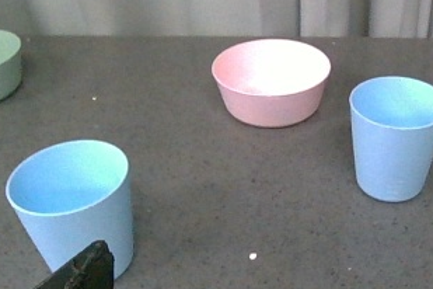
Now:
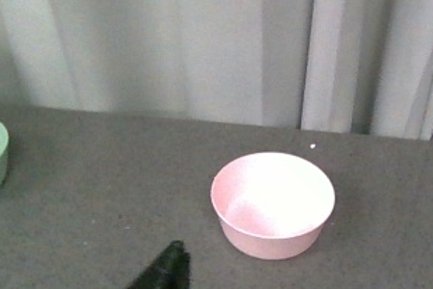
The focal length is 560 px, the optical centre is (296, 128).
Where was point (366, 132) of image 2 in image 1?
[364, 35]
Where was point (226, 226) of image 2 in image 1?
[227, 94]
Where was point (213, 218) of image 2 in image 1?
[217, 99]
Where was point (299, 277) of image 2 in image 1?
[301, 139]
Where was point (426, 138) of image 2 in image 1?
[422, 34]
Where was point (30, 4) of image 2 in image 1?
out of view
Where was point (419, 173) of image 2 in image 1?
[416, 61]
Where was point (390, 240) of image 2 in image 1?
hidden
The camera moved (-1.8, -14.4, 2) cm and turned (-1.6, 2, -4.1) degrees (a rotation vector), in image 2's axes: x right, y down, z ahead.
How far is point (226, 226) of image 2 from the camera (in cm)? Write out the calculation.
Same point in image 1: (227, 94)
Lens distortion: small
Corrected for the turn = (227, 94) rotated by (1.6, -2, 4.1) degrees = (210, 72)
Shift in y = 72 - 226 = -154 px
Pixels from centre = 72 - 128 = -56 px
Depth = (focal length * move down - pixels from centre * move ahead) / shift = (560 * (-14.4) - (-56) * 2) / (-154) = (-8064 - (-112)) / (-154) = -7952 / (-154) = 51.6 cm
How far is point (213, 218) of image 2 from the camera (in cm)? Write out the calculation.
Same point in image 1: (217, 99)
Lens distortion: small
Corrected for the turn = (217, 99) rotated by (1.6, -2, 4.1) degrees = (200, 77)
Shift in y = 77 - 218 = -141 px
Pixels from centre = 77 - 128 = -51 px
Depth = (focal length * move down - pixels from centre * move ahead) / shift = (560 * (-14.4) - (-51) * 2) / (-141) = (-8064 - (-102)) / (-141) = -7962 / (-141) = 56.5 cm
